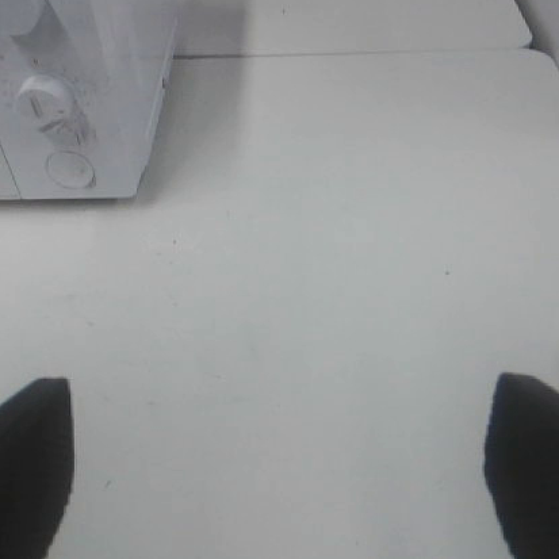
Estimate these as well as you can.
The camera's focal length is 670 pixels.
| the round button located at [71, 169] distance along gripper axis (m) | 0.41 |
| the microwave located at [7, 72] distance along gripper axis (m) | 0.38 |
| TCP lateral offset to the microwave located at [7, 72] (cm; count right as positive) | -18 |
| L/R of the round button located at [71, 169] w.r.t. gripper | left |
